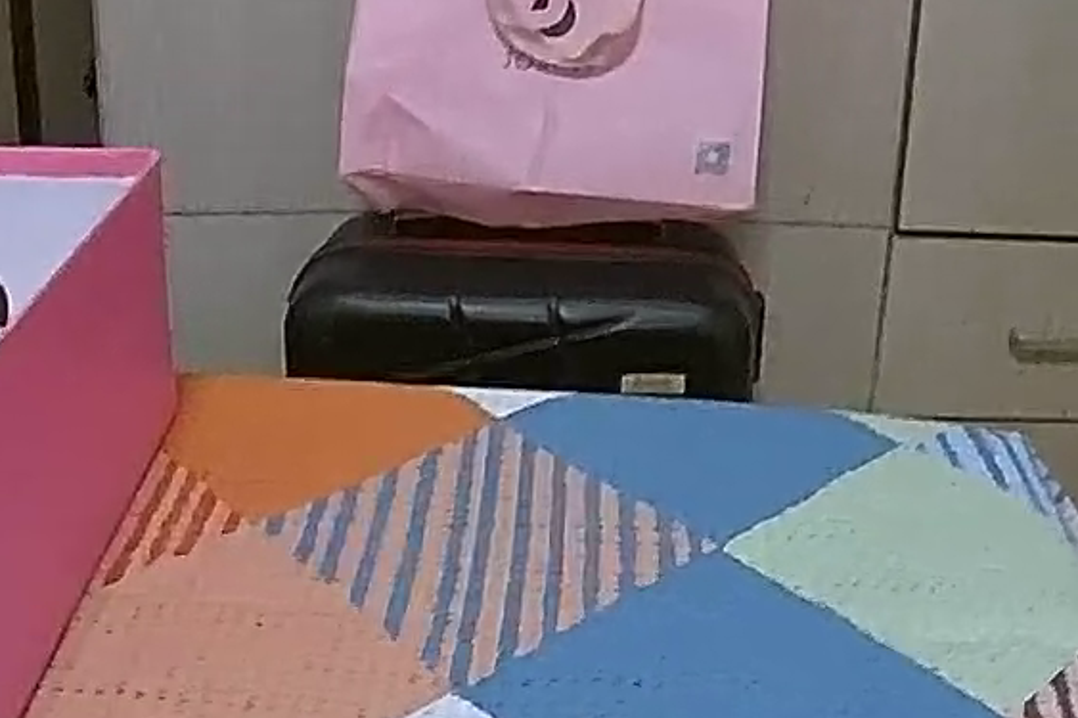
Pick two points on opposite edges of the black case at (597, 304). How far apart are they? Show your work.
Real size ≈ 35.1 cm
Endpoints: (293, 288), (763, 314)
Size in pixels = √((763 - 293)² + (314 - 288)²) = 471 px
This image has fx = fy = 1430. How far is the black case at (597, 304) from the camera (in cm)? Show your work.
Distance = focal length · real size / size in pixels = 1430 · 35.1 / 471 = 106.6 cm
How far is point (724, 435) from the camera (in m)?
0.566
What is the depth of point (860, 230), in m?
1.240
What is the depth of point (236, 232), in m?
1.208
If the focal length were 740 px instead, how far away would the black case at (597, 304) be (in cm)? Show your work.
Distance = focal length · real size / size in pixels = 740 · 35.1 / 471 = 55.1 cm
